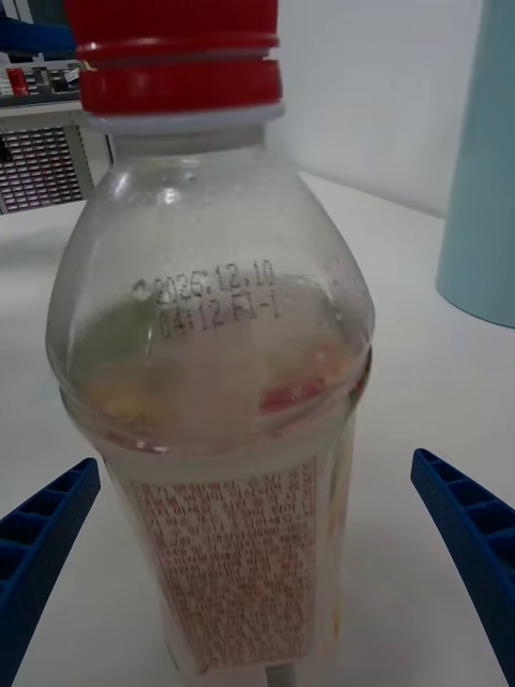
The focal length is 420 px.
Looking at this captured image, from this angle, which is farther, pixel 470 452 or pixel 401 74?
pixel 401 74

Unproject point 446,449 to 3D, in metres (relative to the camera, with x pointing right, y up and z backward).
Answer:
(0.110, -0.058, -0.238)

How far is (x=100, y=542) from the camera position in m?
0.205

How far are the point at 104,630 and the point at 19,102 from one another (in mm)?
1652

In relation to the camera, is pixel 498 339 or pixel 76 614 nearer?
pixel 76 614

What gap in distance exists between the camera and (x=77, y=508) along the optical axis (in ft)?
0.409

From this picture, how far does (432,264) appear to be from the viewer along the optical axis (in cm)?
44.0

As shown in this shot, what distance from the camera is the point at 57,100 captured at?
4.528 ft

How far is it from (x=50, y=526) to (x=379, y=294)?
34.7 cm

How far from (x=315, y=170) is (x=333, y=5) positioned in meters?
0.245

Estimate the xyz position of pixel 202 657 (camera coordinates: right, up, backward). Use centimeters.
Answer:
(-1.4, -8.8, -11.7)

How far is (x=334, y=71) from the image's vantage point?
667mm

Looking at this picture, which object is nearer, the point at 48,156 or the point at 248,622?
the point at 248,622

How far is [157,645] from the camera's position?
0.546ft

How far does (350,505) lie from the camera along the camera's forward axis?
0.214 metres

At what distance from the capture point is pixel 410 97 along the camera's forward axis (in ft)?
1.812

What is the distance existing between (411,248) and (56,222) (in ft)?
1.729

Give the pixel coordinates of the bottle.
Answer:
(216, 376)
